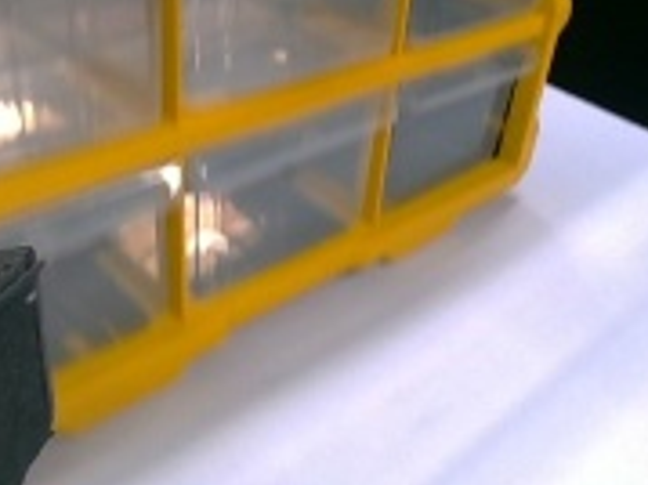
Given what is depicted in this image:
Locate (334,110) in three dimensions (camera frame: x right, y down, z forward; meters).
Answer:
(0.005, -0.058, 0.345)

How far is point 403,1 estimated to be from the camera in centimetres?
35.2

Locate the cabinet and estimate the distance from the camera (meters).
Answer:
(117,103), 0.269 meters

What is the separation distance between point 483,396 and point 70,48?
23.1 centimetres

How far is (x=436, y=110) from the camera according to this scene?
1.381ft

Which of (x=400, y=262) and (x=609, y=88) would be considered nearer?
(x=400, y=262)

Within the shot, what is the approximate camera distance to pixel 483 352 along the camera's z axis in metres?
0.382

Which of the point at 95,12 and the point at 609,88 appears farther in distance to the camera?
the point at 609,88

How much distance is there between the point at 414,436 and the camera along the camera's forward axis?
337 millimetres

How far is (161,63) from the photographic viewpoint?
0.272 meters

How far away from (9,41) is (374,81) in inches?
6.71

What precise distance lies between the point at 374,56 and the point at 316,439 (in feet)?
0.561

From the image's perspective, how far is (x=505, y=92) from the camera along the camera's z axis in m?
0.462

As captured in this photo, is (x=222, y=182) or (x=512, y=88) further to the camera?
(x=512, y=88)

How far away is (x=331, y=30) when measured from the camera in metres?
0.328

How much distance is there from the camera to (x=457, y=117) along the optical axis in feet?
1.442

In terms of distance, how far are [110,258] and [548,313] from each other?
230 mm

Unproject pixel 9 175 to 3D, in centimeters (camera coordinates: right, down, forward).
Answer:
(-9.9, -2.1, 25.0)
